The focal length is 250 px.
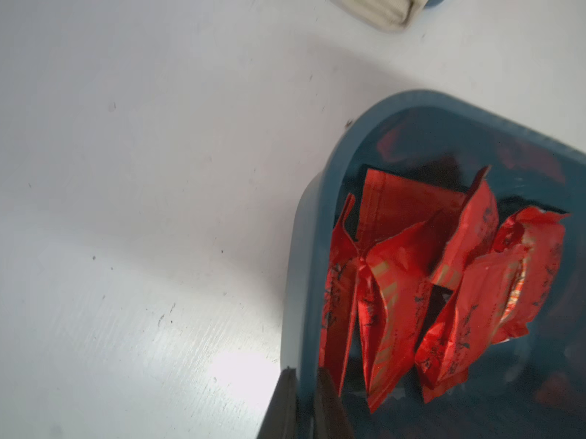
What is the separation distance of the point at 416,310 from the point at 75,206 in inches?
8.91

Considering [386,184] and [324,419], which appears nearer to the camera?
[324,419]

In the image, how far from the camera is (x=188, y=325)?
6.77 inches

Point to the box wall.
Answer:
[308, 228]

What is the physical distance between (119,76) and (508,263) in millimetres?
281

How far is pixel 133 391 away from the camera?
0.16 metres

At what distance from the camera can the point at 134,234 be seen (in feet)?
0.55

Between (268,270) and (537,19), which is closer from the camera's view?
(268,270)

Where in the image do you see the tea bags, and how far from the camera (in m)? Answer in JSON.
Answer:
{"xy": [395, 284], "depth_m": 0.136}

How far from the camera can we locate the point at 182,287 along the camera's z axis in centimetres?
17.2

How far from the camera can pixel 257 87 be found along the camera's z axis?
0.618 ft

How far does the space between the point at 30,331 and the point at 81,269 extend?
0.153 ft

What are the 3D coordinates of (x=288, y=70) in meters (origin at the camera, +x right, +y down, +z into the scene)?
(-0.003, -0.108, 0.194)

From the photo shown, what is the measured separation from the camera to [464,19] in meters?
0.23

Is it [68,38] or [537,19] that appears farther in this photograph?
[537,19]

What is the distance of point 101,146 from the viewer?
0.537ft

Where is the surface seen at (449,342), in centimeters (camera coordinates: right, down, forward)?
(9.4, 6.9, 15.0)

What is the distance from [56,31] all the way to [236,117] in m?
0.13

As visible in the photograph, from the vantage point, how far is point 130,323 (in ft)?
0.54
